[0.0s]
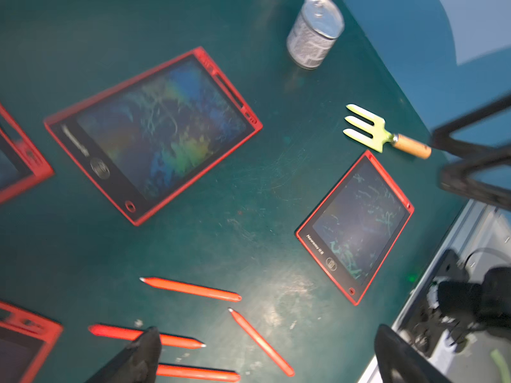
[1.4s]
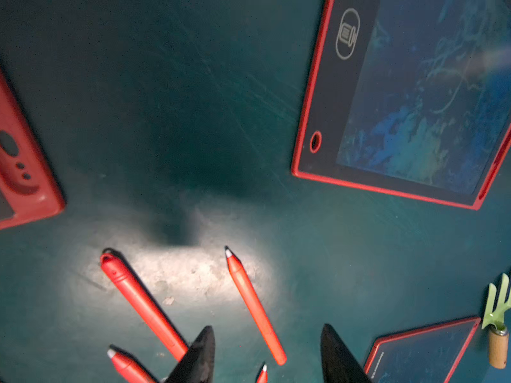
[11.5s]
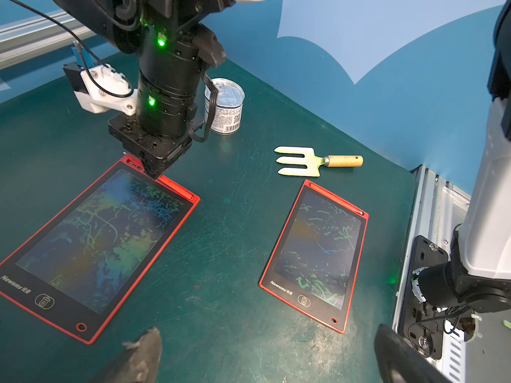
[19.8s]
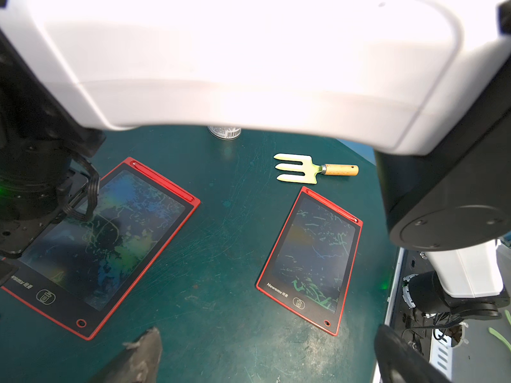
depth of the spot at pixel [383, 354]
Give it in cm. 7.6 centimeters
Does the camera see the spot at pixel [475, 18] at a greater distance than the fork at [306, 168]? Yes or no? no
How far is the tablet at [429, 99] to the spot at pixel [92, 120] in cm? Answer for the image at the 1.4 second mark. 19.6 centimeters
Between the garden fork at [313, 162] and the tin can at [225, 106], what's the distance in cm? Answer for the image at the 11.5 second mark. 19.9 centimeters
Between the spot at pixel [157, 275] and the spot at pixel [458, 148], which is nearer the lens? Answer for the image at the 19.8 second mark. the spot at pixel [458, 148]
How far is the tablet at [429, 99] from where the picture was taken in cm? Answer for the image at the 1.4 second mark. 14.7 centimeters
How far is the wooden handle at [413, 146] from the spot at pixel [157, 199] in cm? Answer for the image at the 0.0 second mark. 46.2 centimeters
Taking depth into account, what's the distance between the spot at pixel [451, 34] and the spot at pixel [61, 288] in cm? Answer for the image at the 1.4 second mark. 25.9 centimeters
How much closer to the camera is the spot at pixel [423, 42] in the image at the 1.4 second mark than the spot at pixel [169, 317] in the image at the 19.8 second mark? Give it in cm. 14.1 centimeters
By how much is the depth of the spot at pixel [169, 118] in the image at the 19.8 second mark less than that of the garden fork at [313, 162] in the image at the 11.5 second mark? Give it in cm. 34.9 centimeters
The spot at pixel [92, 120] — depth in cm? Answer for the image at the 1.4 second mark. 9.3 centimeters
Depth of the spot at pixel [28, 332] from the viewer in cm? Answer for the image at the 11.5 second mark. 23.6 centimeters
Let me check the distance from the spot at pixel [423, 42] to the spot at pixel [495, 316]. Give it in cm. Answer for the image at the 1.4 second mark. 40.3 centimeters
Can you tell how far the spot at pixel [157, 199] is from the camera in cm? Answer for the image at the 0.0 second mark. 26.7 centimeters
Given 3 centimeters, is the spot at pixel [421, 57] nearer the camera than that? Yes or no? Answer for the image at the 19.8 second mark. no
